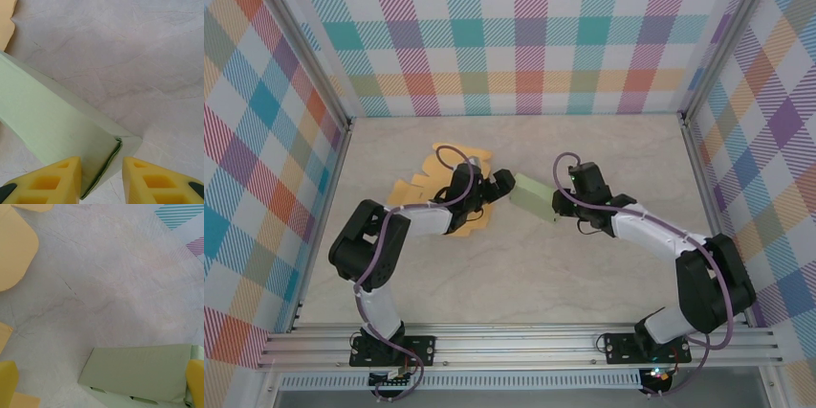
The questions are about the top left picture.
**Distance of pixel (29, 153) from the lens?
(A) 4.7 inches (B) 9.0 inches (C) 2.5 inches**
B

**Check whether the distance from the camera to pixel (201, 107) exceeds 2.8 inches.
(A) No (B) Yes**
B

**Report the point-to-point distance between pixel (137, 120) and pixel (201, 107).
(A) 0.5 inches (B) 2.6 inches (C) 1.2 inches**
B

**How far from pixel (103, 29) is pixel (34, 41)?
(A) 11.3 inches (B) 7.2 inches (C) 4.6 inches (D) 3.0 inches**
C

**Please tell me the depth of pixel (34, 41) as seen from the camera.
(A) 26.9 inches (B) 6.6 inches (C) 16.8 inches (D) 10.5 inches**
D

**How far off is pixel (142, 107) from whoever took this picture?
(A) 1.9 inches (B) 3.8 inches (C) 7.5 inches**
C

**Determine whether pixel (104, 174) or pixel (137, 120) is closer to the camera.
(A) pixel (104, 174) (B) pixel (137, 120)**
A

